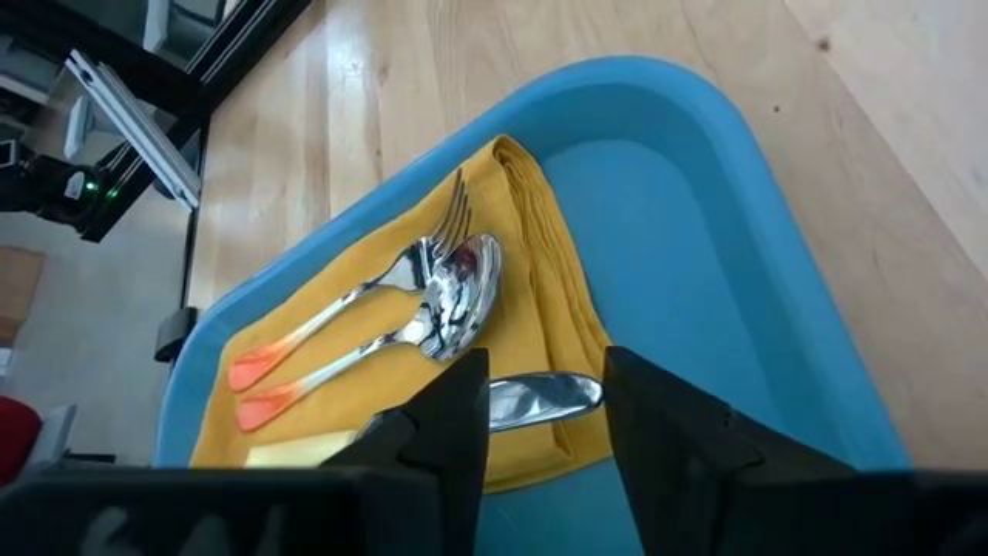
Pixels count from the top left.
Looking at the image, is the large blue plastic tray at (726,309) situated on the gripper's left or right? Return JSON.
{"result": "right"}
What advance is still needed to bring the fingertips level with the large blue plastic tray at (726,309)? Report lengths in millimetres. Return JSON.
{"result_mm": 34}
